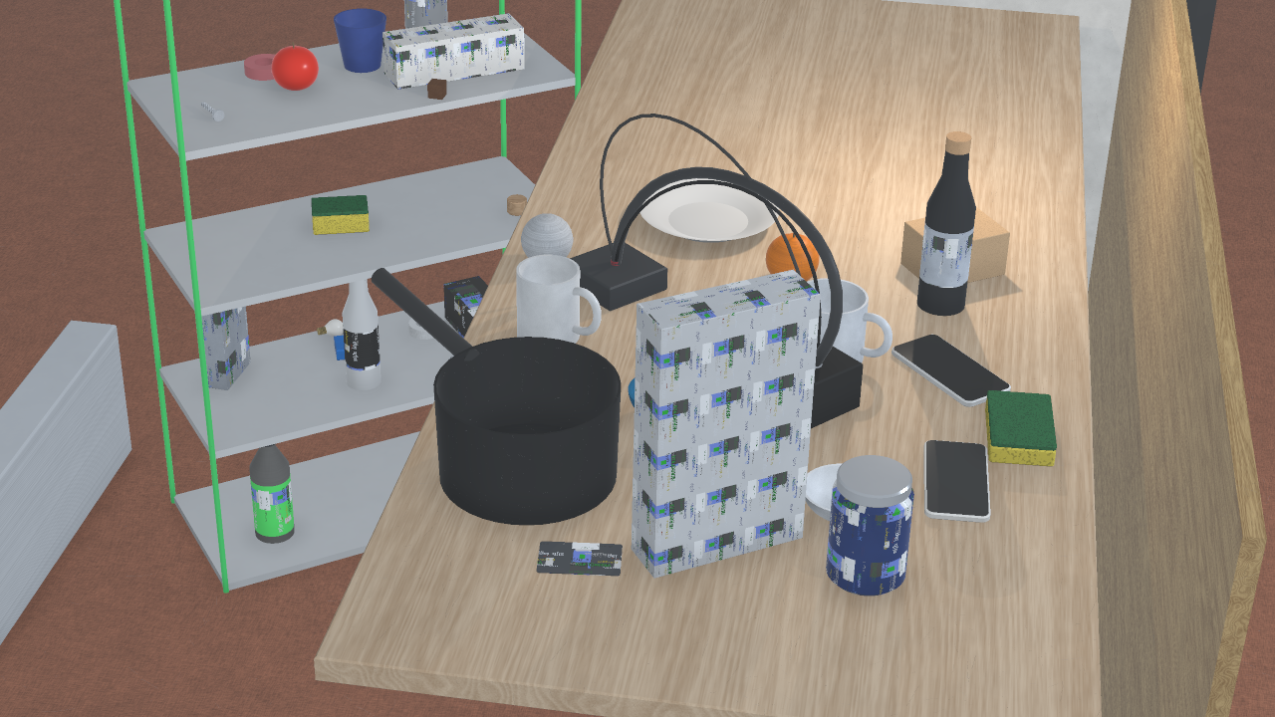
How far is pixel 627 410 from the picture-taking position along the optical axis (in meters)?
2.433

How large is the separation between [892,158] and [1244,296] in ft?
6.096

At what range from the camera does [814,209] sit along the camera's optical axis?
2.875 metres

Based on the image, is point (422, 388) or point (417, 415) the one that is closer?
point (422, 388)

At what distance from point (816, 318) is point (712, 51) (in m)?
1.327

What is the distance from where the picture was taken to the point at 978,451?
236.0 centimetres

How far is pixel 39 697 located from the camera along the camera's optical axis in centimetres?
339.5

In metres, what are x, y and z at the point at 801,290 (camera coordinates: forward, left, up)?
(2.079, -0.161, 0.067)

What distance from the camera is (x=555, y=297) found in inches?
98.62

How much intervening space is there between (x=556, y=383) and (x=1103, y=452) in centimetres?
110.9

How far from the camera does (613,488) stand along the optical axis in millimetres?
2298

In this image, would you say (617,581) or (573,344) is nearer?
(617,581)

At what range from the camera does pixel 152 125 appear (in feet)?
17.159

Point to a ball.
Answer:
(547, 236)

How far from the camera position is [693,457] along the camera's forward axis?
210.5cm

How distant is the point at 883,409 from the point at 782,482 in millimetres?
310

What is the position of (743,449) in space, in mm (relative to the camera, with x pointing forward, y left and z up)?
(2129, -107, -92)

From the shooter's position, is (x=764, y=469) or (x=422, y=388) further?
(x=422, y=388)

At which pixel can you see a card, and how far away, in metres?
(580, 558), 2.188 metres
